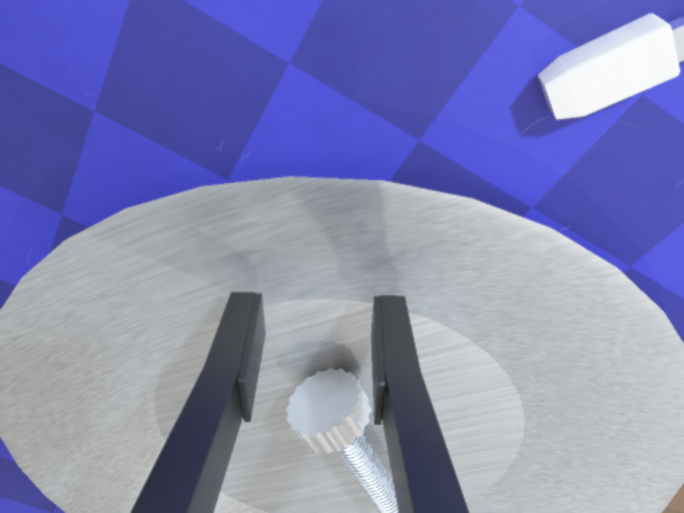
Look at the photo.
As seen in the photo, which lies farther from the camera: the bolt at [335, 425] or the plug at [613, 67]? -> The bolt.
As seen in the photo, which lies farther from the camera: the plate at [488, 321] or the point at [341, 120]? -> The plate at [488, 321].
As seen in the photo, which lies farther from the camera: the point at [127, 373] or the point at [571, 234]? -> The point at [127, 373].
As seen in the photo, which lies farther from the camera: the point at [258, 478] or the point at [241, 283]? -> The point at [258, 478].
As seen in the photo, which lies farther from the camera: the point at [286, 468] or the point at [4, 283]? -> The point at [286, 468].
What distance separates the plate at [488, 321] from the point at [127, 373]? (in cm) A rough figure will do. Spell it out. -> Fourteen centimetres.
